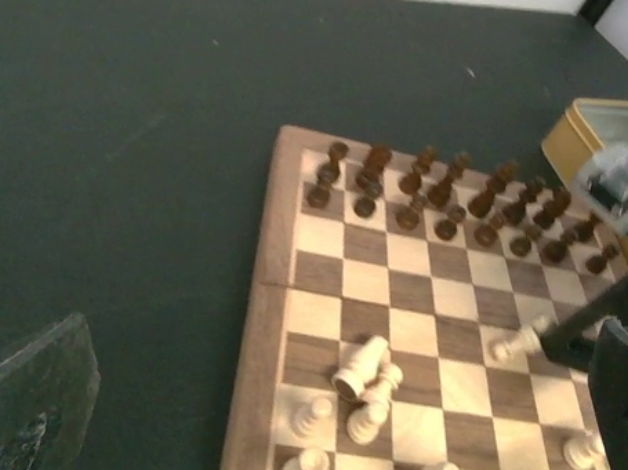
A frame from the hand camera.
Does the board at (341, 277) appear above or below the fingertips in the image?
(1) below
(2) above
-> (2)
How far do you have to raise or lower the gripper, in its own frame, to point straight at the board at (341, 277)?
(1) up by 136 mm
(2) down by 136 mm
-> (2)
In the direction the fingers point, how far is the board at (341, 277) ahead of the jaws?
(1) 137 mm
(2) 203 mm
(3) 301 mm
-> (2)
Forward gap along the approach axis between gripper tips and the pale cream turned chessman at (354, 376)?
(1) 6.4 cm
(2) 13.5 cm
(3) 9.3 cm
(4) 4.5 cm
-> (2)
